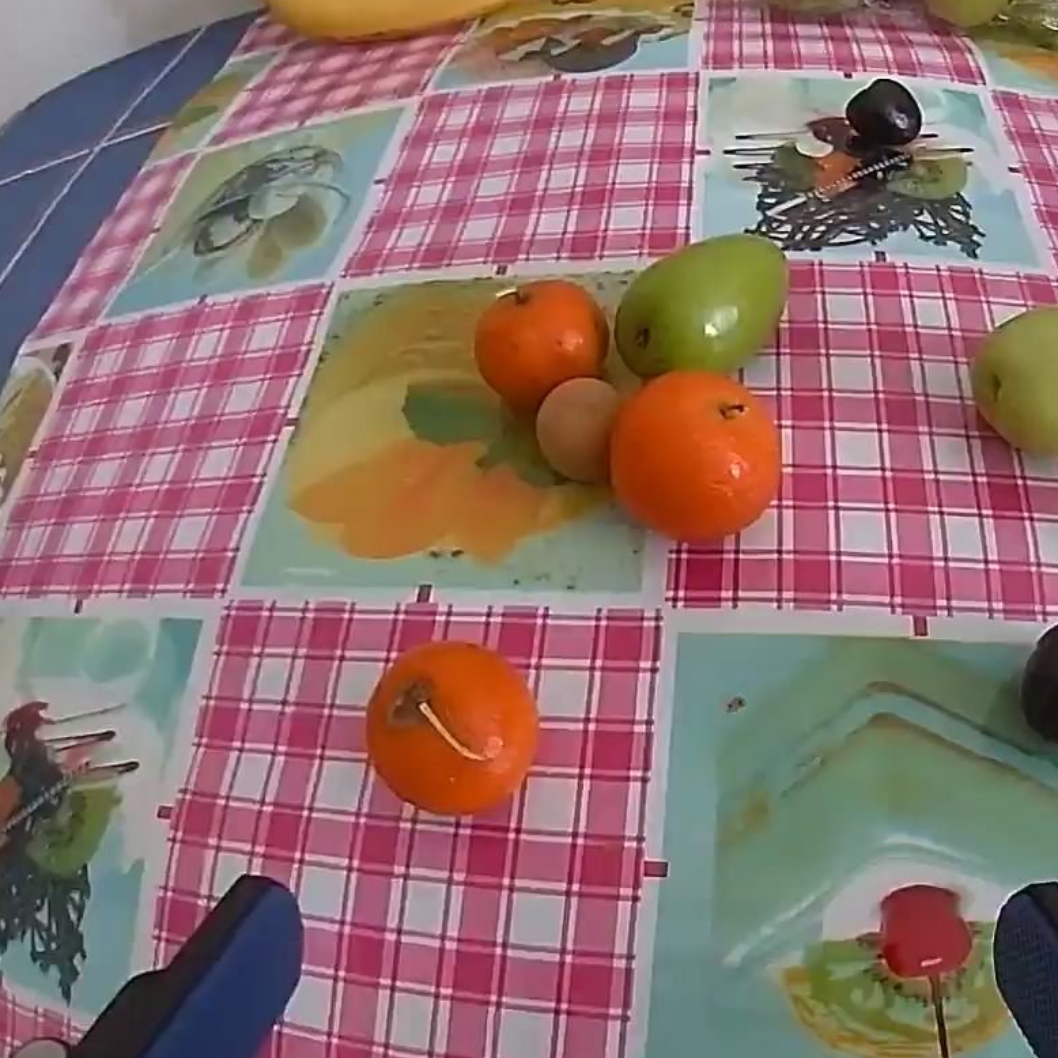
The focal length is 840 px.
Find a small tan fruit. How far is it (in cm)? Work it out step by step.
Location: (577, 414)
Edges: (567, 478), (583, 379)
Apparent span = sqrt((583 - 567)**2 + (478 - 379)**2) = 100 px
Actual span ~ 2.6 cm
Depth = focal length * actual span / apparent span = 840 * 2.6 / 100 = 21.8 cm
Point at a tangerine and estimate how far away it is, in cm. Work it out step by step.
Location: (691, 438)
Edges: (695, 371), (695, 540)
Apparent span = 540 - 371 = 169 px
Actual span ~ 3.9 cm
Depth = focal length * actual span / apparent span = 840 * 3.9 / 169 = 19.4 cm
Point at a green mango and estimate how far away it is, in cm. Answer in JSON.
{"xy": [706, 303], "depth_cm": 20.3}
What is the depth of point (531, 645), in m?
0.204
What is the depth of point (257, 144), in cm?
31.9
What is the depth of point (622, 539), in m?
0.213
